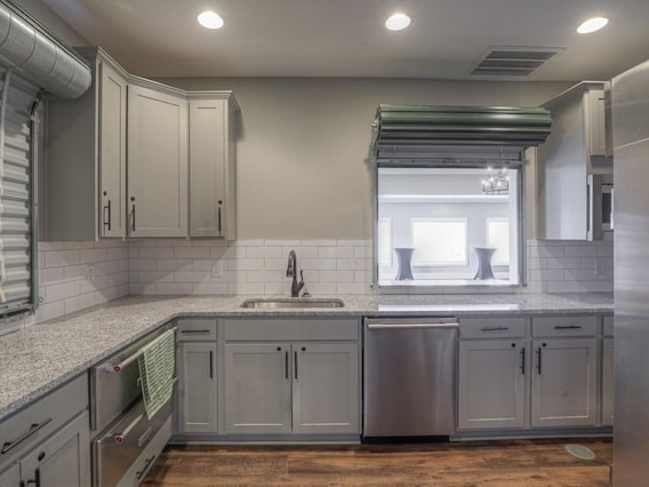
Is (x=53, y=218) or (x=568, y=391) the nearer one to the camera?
(x=53, y=218)

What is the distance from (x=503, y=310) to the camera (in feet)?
7.68

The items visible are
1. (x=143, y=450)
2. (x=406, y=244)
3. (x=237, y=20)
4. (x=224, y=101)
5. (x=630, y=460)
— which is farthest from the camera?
(x=406, y=244)

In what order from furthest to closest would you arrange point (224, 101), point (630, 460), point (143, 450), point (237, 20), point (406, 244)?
point (406, 244) > point (224, 101) > point (237, 20) > point (143, 450) > point (630, 460)

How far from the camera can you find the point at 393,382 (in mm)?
2268

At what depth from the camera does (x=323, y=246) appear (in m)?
2.93

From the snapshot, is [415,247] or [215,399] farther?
[415,247]

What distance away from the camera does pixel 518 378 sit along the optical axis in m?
2.36

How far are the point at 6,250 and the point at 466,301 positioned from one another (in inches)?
112

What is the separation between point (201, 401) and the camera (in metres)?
2.25

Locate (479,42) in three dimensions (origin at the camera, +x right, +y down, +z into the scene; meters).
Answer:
(1.05, -1.37, 2.42)

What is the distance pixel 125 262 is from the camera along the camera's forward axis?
282cm

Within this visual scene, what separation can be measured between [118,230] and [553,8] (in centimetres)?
292

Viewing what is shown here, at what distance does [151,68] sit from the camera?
2.68 meters

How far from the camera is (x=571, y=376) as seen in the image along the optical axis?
7.83ft

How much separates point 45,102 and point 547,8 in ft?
9.62

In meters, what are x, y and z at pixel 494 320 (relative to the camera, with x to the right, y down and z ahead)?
(1.11, 0.51, 2.34)

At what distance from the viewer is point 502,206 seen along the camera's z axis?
3.34m

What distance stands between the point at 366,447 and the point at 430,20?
2.74 m

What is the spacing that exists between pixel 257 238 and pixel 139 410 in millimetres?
1497

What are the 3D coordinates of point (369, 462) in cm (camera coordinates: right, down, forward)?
(27, 135, 217)

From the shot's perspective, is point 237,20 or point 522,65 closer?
point 237,20

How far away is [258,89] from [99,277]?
6.23 feet
